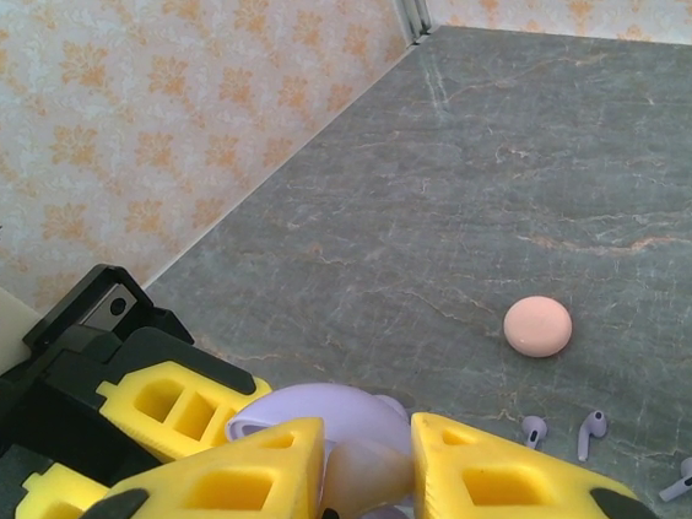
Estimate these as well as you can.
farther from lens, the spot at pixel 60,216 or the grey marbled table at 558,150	the spot at pixel 60,216
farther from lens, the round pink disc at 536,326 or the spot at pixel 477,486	the round pink disc at 536,326
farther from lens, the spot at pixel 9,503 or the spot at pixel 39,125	the spot at pixel 39,125
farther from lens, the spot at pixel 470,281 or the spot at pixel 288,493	the spot at pixel 470,281
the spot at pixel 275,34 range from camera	68.2 cm
